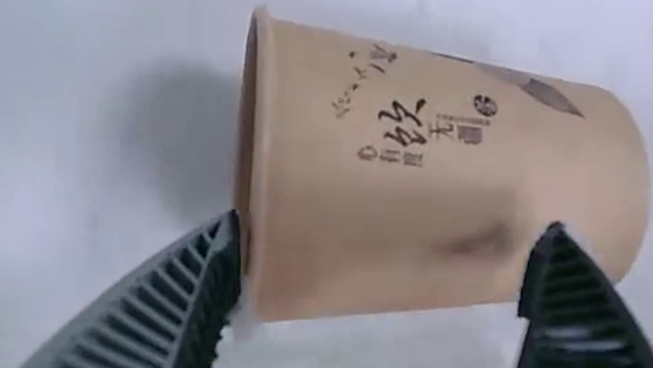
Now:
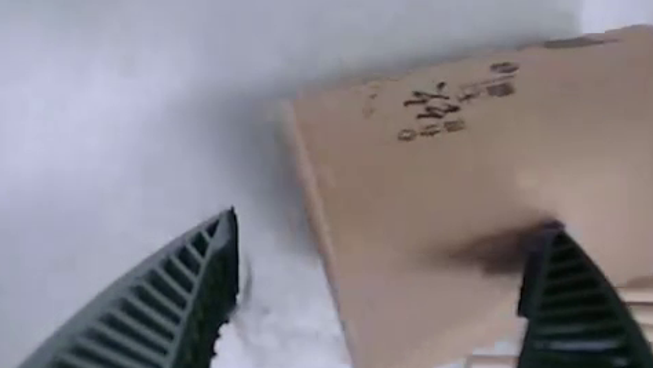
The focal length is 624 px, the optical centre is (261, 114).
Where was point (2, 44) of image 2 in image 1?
out of view
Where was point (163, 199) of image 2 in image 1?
out of view
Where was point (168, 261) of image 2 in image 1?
on the gripper
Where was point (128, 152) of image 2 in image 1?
out of view
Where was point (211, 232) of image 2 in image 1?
on the gripper
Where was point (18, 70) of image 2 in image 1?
out of view
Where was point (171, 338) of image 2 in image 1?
on the gripper
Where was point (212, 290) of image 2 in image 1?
on the gripper
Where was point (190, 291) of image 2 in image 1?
on the gripper
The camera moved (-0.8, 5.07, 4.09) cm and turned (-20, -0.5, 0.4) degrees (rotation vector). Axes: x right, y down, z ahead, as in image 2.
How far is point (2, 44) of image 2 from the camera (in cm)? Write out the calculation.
Same point in image 1: out of view, so can't triangulate
Estimated depth ~ 15.7 cm
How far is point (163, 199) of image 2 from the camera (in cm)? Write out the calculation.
Same point in image 1: out of view, so can't triangulate
Estimated depth ~ 17.1 cm
